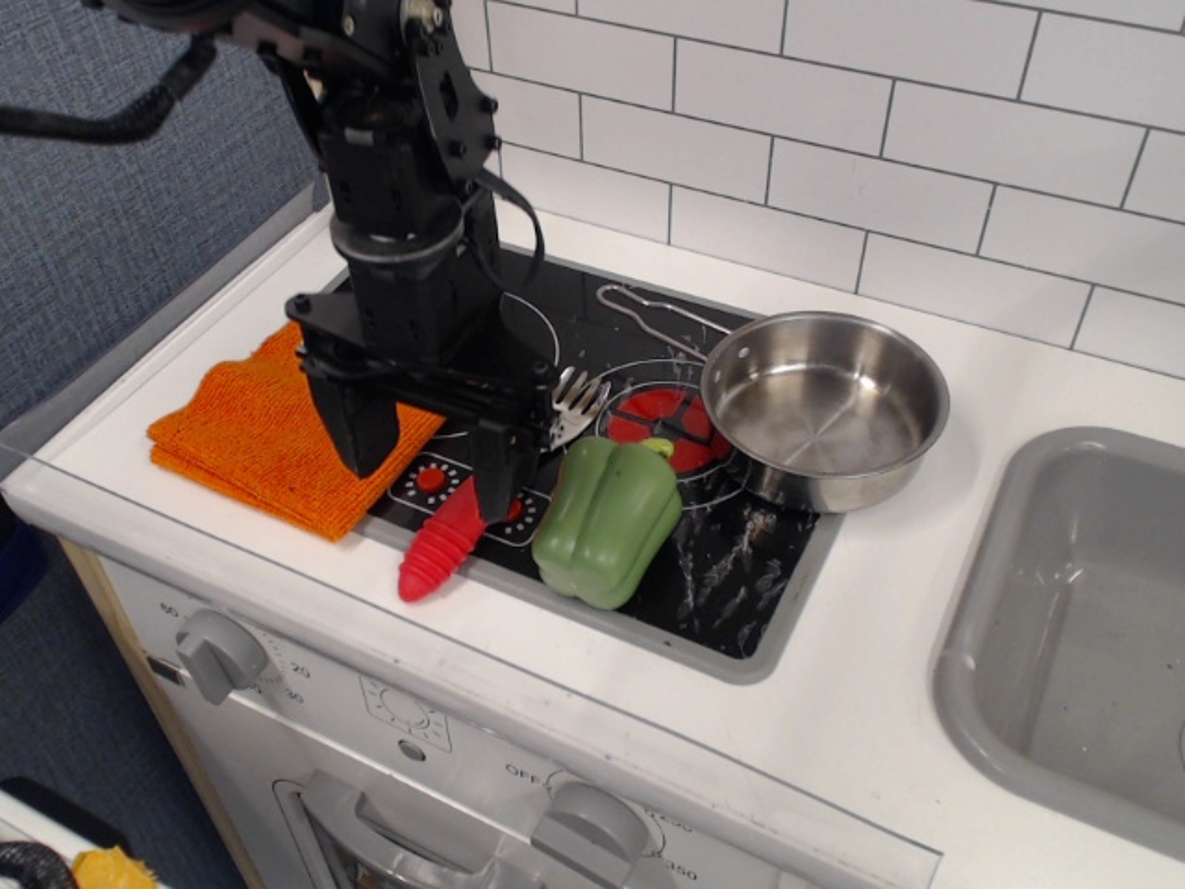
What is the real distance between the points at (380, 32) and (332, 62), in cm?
1.7
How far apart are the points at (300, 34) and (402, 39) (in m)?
0.038
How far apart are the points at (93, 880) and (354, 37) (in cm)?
20.9
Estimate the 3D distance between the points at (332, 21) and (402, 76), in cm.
3.2
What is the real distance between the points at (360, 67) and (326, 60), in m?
0.008
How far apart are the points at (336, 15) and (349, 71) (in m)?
0.030
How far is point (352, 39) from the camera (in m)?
0.266
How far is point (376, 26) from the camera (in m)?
0.275
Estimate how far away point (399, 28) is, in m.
0.285
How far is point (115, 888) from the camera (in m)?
0.265
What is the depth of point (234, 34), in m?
0.268
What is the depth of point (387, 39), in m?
0.281
